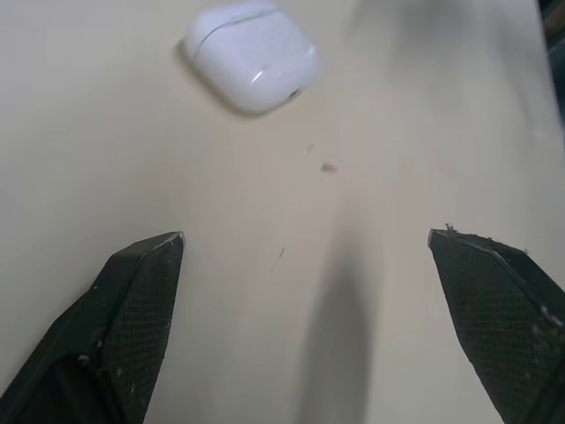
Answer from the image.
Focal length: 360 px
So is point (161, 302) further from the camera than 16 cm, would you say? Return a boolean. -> false
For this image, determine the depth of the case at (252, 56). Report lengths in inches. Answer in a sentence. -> The range from the camera to the case at (252, 56) is 5.0 in.
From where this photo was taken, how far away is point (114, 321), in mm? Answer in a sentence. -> Point (114, 321) sits 61 mm from the camera.
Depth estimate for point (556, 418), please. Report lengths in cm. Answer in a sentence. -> The distance between the lens and point (556, 418) is 6.1 cm.
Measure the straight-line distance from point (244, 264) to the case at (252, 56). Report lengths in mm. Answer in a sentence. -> Between point (244, 264) and the case at (252, 56), the distance is 74 mm.
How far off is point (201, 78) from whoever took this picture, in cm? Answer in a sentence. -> The depth of point (201, 78) is 13.4 cm.
